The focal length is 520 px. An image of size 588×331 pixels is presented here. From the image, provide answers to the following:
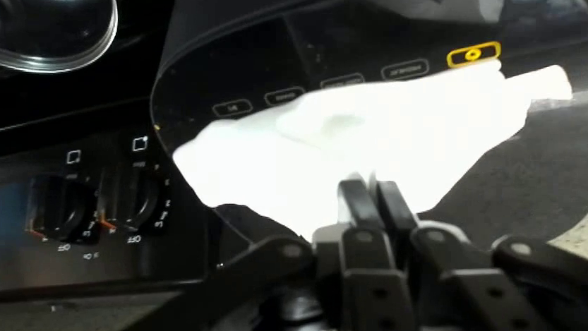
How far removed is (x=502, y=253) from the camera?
0.12 metres

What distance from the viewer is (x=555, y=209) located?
341 mm

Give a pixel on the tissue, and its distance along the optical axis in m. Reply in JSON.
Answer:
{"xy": [333, 137], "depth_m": 0.194}

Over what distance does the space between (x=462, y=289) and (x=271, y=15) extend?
17.9 cm

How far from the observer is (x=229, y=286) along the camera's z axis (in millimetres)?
107

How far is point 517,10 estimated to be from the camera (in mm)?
230

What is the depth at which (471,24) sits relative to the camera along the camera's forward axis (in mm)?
238

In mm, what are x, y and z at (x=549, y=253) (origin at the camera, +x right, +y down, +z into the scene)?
(58, 20, 120)

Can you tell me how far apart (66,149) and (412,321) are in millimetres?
448

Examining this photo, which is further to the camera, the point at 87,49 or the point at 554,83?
the point at 87,49

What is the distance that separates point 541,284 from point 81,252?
1.294 feet

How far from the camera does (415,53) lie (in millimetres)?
253

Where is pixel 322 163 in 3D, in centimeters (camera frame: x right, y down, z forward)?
(1.0, -0.1, 19.4)

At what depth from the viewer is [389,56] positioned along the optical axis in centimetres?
25.5

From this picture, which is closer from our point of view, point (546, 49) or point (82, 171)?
point (546, 49)

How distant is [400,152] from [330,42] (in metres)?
0.08

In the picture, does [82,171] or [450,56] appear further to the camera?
[82,171]

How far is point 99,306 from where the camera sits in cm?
43.6
